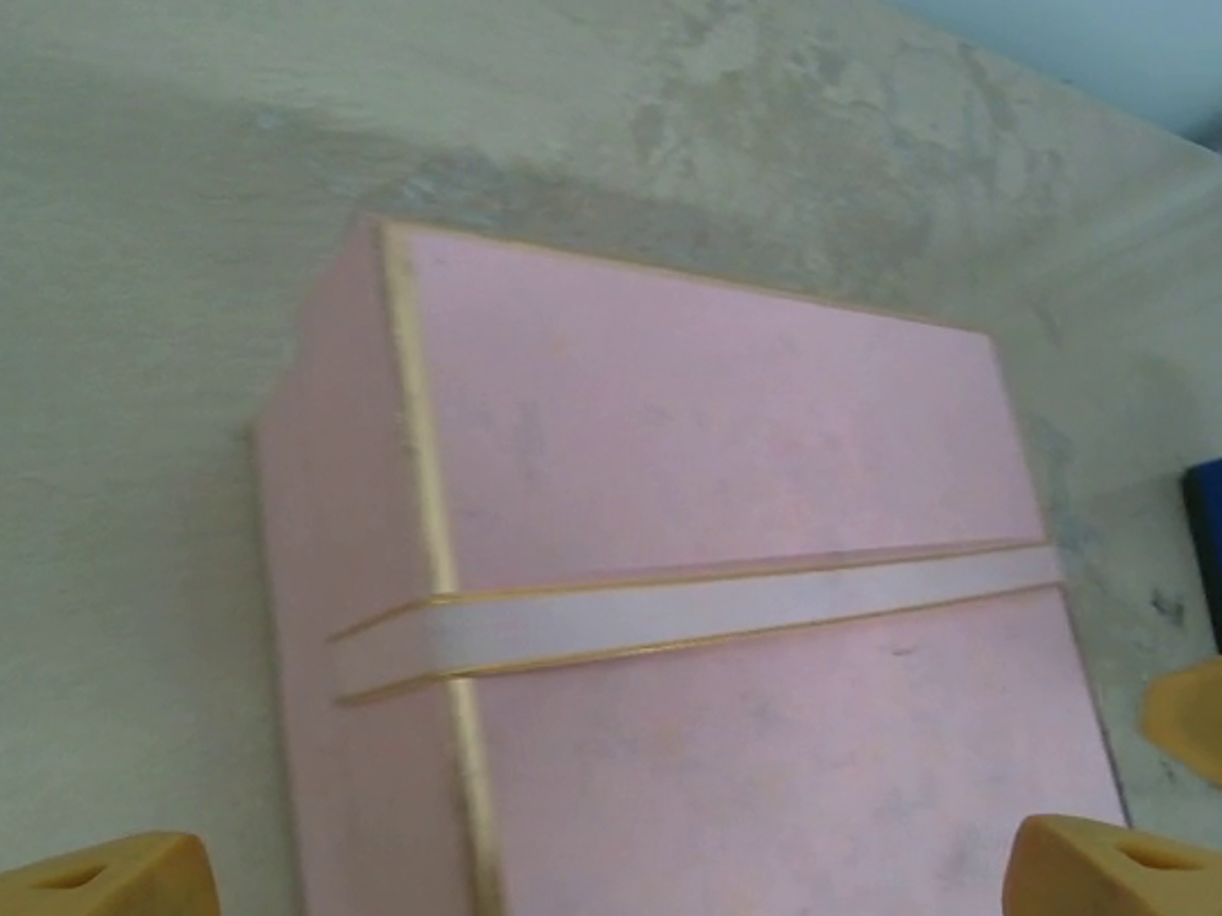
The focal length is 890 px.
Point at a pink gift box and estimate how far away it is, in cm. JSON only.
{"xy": [599, 862], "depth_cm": 10.9}
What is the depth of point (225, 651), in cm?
15.7
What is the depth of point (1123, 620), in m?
0.35
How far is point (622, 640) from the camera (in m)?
0.12
